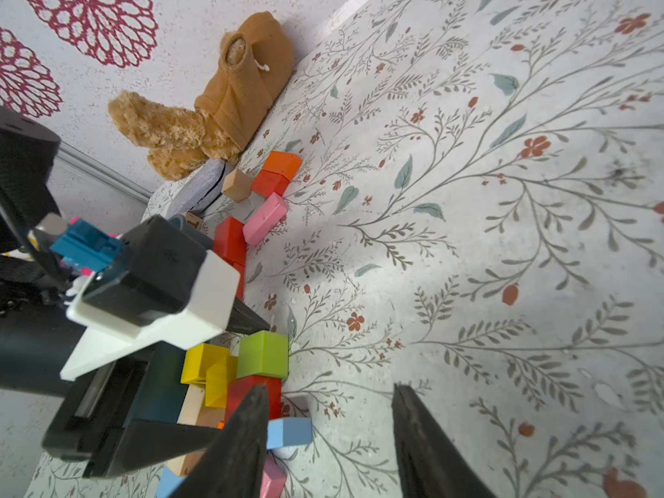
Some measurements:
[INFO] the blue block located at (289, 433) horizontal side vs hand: left
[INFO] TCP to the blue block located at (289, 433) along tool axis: 5.1cm
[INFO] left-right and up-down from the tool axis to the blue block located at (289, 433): left: 2.9cm, down: 10.1cm
